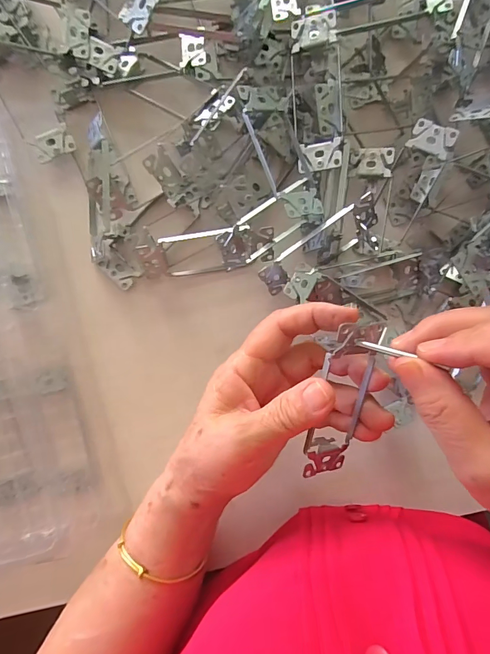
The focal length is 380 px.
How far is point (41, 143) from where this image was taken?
1.048ft

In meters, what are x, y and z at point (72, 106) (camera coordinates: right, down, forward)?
(-0.138, -0.176, 0.331)

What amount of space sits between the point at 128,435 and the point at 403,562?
229 millimetres

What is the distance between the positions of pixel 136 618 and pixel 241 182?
0.325 m

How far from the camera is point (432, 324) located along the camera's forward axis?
0.625ft

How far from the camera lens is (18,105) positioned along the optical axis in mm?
325

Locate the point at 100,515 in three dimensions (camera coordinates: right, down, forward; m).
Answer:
(-0.120, 0.158, 0.313)

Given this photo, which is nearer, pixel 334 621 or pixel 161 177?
pixel 334 621

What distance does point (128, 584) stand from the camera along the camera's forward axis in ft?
0.822

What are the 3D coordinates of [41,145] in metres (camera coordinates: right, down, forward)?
(-0.158, -0.140, 0.319)

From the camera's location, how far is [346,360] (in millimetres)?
238

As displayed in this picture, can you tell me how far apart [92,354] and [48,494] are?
11.4 centimetres

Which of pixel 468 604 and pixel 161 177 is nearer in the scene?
pixel 468 604

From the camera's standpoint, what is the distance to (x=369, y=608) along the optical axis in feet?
0.612

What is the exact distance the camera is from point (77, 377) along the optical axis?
0.320 meters

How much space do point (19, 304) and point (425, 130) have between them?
340mm

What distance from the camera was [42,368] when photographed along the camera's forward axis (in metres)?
0.317

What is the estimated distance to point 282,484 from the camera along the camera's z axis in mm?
322

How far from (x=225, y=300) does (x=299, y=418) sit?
14.7 cm

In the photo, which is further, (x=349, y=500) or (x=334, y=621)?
(x=349, y=500)

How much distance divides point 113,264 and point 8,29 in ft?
0.605
